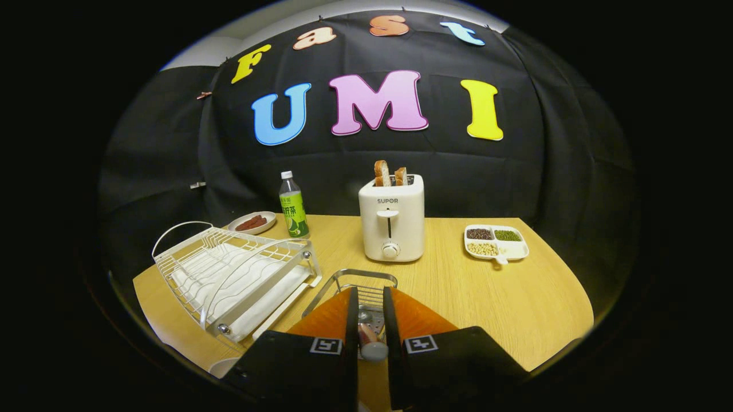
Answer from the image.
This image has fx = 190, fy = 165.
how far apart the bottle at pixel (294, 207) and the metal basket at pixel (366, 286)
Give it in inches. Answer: 11.4 in.
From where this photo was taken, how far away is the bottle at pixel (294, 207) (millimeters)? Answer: 445 mm.
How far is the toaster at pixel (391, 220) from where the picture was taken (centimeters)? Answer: 31.9 cm.
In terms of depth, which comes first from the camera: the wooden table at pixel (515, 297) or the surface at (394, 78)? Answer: The wooden table at pixel (515, 297).
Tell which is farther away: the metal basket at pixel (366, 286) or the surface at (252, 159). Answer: The surface at (252, 159).
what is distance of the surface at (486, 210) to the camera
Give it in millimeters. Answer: 638 mm.
